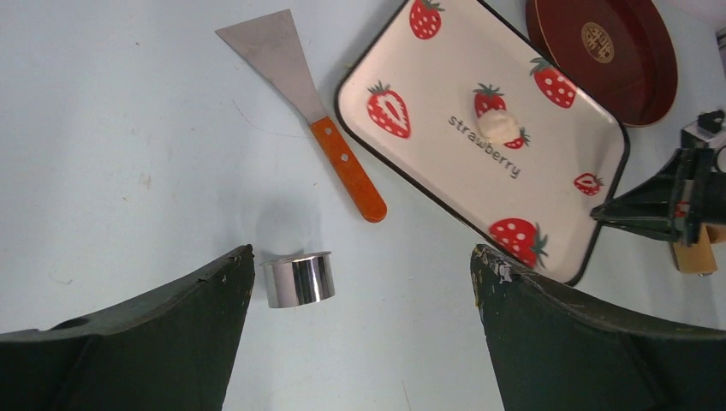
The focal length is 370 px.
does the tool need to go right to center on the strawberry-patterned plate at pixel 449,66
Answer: Yes
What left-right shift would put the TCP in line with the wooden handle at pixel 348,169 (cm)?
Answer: Close to 1.4 cm left.
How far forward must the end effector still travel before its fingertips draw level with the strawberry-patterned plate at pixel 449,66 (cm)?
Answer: Roughly 34.5 cm ahead of the tips.
